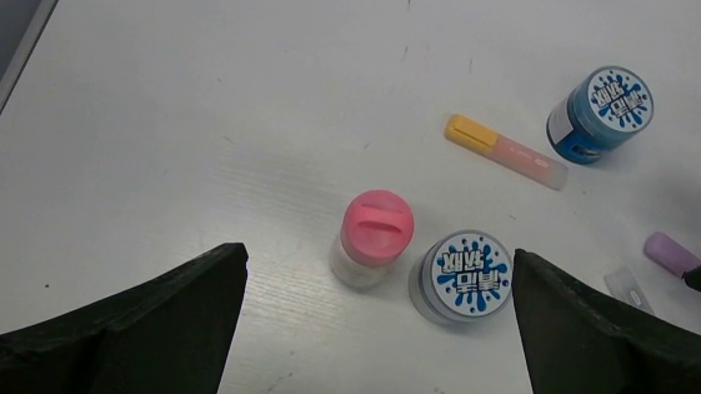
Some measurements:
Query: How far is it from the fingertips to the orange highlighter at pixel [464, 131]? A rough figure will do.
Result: 30 centimetres
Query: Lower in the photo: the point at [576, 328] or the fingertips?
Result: the point at [576, 328]
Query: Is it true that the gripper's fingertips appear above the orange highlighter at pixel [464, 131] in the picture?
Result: no
